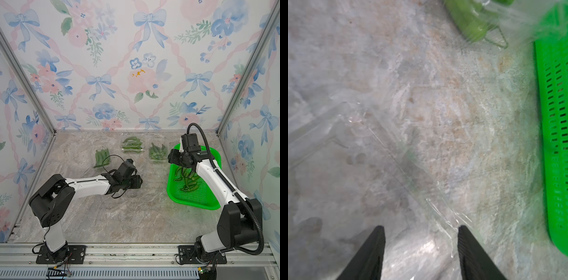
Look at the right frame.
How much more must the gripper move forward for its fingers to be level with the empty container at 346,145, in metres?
In the gripper's forward direction, the gap from the tips to the empty container at 346,145 measures 0.038 metres.
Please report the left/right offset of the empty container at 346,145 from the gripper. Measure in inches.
The off-center distance of the empty container at 346,145 from the gripper centerline is 2.1 inches to the left.
